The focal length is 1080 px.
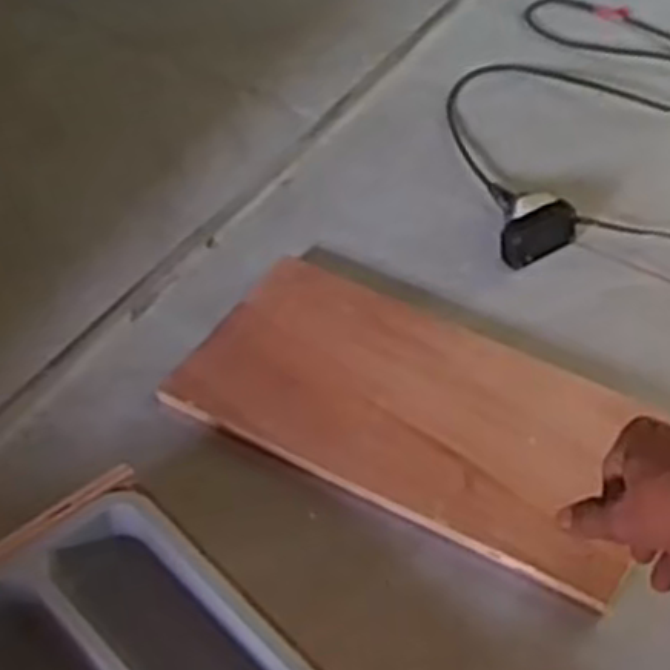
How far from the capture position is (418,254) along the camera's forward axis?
1075 millimetres

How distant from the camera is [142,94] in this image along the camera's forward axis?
48.16 inches

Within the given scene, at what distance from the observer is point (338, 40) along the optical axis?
1.27 metres

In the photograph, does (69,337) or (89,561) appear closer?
(89,561)

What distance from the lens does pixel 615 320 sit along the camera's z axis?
1.00 m

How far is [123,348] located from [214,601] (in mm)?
306

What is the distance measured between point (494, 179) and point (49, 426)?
51.0cm

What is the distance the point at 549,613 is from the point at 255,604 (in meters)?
0.22

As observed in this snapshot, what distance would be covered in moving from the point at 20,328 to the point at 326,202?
1.068ft

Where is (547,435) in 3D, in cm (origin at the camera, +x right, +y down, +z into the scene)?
(18.0, 8.5, 89.7)

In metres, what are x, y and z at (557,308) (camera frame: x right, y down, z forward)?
(0.209, -0.025, 1.011)

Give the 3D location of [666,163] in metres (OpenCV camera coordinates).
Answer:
(0.353, -0.181, 1.150)

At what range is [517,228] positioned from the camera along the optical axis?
1.04 meters

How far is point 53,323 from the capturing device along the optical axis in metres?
1.02

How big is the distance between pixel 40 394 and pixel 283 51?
0.49 meters

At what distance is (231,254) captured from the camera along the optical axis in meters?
1.09

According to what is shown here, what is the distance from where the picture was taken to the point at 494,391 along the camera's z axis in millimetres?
931

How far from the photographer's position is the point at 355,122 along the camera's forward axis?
1.22 m

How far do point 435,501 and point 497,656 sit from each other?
146mm
